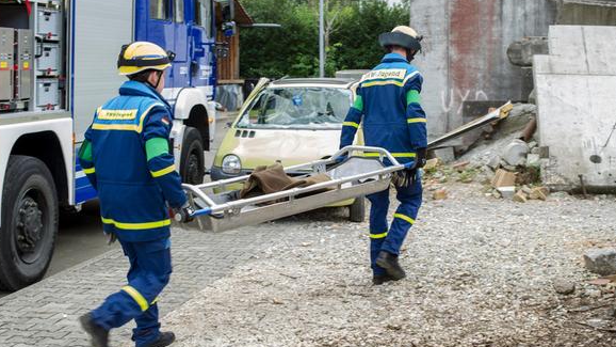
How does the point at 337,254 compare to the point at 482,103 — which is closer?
the point at 337,254

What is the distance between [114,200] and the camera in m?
5.11

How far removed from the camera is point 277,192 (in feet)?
19.7

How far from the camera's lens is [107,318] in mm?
4924

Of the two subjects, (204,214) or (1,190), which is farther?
(1,190)

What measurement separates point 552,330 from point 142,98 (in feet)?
9.68

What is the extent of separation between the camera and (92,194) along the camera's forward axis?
8.51 m

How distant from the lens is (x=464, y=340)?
5.59m

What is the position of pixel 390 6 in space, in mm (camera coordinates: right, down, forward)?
(3237, -6516, 35278)

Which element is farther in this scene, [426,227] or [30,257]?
[426,227]

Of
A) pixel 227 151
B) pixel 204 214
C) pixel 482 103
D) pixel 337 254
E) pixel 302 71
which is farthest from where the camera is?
pixel 302 71

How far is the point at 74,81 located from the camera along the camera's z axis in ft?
26.1

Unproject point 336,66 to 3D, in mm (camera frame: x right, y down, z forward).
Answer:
(1110, -4188, 35364)

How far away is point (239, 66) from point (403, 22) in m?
6.82

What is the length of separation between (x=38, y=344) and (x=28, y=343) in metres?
0.08

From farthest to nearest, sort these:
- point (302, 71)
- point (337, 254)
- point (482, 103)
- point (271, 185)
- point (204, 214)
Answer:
point (302, 71), point (482, 103), point (337, 254), point (271, 185), point (204, 214)

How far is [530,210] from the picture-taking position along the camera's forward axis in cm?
1052

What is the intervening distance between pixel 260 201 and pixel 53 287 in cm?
230

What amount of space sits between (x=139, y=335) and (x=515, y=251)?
4.06m

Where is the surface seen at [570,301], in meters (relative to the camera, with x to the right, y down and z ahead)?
(1.87, 0.91, 6.39)

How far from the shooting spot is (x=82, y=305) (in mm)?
6483

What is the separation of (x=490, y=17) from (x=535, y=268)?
888 cm

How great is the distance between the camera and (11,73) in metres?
7.03
